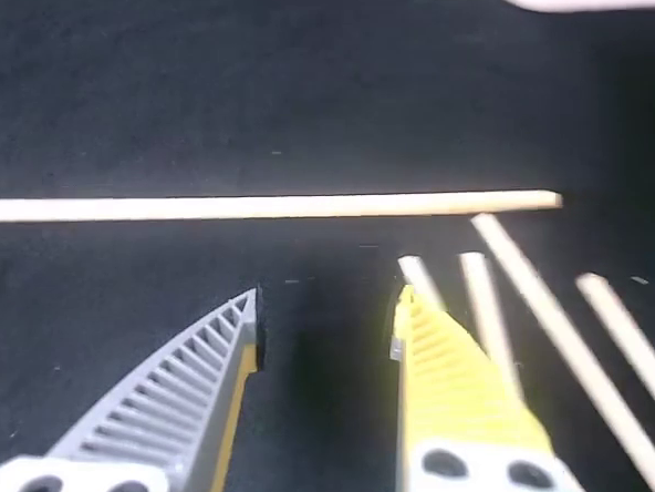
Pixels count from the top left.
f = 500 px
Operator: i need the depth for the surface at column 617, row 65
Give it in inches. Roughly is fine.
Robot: Estimated at 6 inches.
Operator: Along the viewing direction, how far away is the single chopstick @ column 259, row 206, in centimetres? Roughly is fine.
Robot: About 14 centimetres.
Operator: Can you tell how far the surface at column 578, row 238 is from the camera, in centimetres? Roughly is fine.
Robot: It's roughly 14 centimetres from the lens.
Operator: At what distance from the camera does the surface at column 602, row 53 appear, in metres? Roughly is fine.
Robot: Roughly 0.14 metres from the viewpoint.
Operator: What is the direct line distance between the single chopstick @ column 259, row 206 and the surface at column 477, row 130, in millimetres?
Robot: 66 millimetres or so.
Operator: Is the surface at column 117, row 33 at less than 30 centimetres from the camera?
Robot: Yep.
